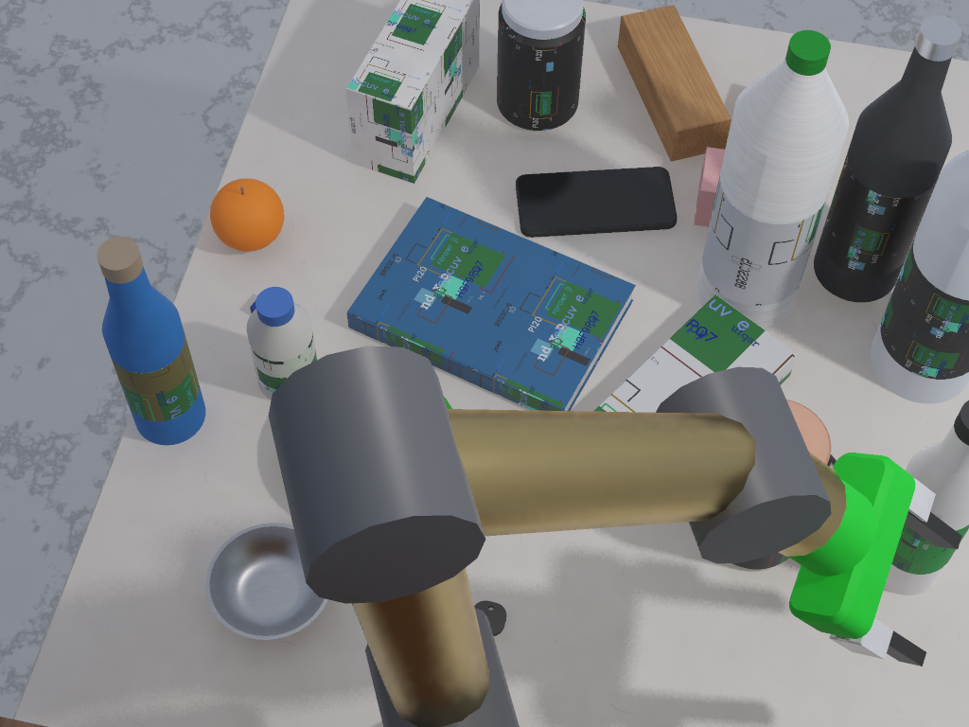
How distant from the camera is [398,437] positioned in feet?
2.26

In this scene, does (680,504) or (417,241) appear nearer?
(680,504)

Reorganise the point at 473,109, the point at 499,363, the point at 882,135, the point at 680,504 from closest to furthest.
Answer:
the point at 680,504
the point at 882,135
the point at 499,363
the point at 473,109

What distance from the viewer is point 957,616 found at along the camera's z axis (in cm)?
122.8

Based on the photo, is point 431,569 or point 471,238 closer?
point 431,569

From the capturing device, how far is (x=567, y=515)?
788 millimetres

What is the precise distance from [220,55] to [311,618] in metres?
1.68

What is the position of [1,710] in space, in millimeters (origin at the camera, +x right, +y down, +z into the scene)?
(-638, 458, 2059)

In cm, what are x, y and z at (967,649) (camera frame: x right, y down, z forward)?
(37.6, 22.3, 121.3)

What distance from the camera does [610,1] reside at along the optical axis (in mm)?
2753

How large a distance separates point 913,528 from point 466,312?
1.452ft

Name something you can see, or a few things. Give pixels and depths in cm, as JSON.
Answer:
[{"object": "phone", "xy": [595, 202], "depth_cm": 143.3}]

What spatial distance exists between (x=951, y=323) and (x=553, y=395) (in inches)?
12.81

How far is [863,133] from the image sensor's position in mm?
1240

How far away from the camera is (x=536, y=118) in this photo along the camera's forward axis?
1.47 m

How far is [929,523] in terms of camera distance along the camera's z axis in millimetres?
1063

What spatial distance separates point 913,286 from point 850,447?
155 millimetres

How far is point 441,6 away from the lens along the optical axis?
1431 millimetres
